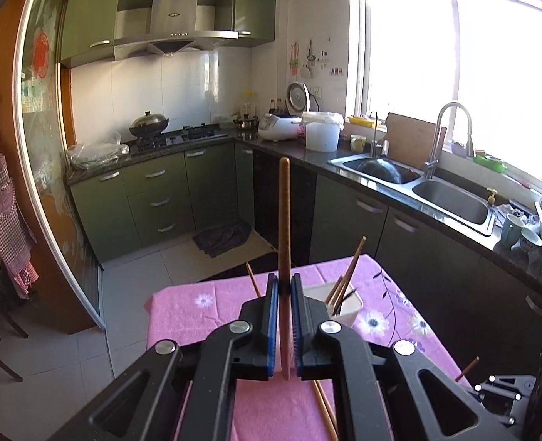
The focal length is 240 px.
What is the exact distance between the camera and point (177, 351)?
0.07 metres

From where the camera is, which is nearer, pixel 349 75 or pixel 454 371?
pixel 454 371

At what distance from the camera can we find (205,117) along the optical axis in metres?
2.01

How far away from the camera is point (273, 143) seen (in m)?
1.46

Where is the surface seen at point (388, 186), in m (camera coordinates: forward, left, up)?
(0.852, -0.466, 0.135)

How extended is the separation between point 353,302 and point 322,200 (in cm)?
84.9

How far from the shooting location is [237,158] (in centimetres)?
176.5

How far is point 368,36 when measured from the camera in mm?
1181

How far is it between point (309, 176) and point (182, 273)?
3.579 feet

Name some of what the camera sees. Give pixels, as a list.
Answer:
- chopstick [284,217]

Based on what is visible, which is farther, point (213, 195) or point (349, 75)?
point (213, 195)

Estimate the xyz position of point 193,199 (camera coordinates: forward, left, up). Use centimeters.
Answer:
(175.6, 59.4, 16.0)

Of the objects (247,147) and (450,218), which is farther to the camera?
(247,147)

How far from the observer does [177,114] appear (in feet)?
6.05

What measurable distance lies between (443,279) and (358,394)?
0.86 meters

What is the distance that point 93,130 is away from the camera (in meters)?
1.45

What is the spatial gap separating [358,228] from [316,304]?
94.7cm

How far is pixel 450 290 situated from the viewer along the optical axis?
639mm
